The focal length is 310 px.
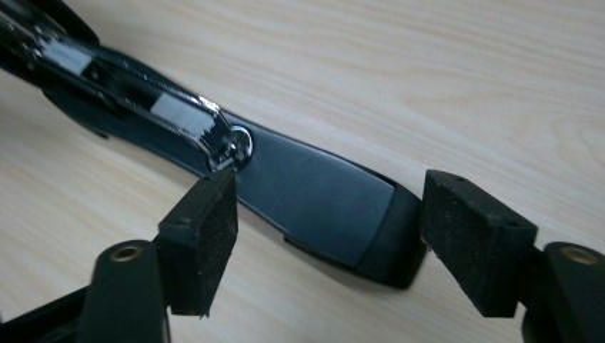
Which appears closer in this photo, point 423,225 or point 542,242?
point 423,225

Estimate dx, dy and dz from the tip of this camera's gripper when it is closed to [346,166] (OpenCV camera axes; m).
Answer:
(0.013, -0.009, 0.040)

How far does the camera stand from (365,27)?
7.75 inches

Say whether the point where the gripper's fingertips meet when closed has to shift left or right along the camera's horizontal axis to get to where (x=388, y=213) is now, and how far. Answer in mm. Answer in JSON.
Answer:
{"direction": "right", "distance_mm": 31}

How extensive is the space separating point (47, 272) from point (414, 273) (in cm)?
19.6

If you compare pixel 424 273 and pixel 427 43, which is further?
pixel 427 43

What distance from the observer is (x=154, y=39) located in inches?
8.53

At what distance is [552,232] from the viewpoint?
145mm

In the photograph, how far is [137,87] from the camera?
153mm

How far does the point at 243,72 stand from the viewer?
0.649ft

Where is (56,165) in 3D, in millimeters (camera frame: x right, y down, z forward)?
(-154, -4, 193)

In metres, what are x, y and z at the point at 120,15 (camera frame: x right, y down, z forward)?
(-0.135, -0.116, 0.228)

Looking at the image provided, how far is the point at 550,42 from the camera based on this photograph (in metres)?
0.18

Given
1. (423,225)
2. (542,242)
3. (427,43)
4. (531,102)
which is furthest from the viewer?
(427,43)

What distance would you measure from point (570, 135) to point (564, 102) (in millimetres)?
19

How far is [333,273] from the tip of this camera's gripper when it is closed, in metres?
0.06

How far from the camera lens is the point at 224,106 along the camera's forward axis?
19.1 cm

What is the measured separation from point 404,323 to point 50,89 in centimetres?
21.9

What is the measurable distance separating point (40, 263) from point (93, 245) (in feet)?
0.10

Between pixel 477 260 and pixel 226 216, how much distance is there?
6.6 cm

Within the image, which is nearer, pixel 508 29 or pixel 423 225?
pixel 423 225

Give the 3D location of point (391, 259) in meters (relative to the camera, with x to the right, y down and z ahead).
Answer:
(0.040, 0.039, 0.137)

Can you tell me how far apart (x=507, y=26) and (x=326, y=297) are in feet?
0.62

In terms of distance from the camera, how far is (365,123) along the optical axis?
0.17 meters

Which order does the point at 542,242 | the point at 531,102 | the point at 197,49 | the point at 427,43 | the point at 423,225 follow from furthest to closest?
1. the point at 197,49
2. the point at 427,43
3. the point at 531,102
4. the point at 542,242
5. the point at 423,225

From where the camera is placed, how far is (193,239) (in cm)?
6.7

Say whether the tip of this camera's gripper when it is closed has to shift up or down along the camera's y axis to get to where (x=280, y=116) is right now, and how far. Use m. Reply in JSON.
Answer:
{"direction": "up", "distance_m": 0.039}
